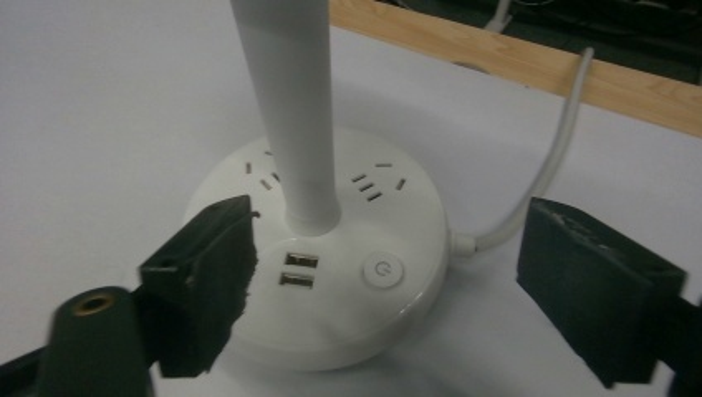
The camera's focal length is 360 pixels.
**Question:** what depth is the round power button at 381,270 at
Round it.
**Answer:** 0.14 metres

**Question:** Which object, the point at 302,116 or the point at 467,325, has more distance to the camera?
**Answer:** the point at 467,325

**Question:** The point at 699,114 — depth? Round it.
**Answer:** 0.27 metres

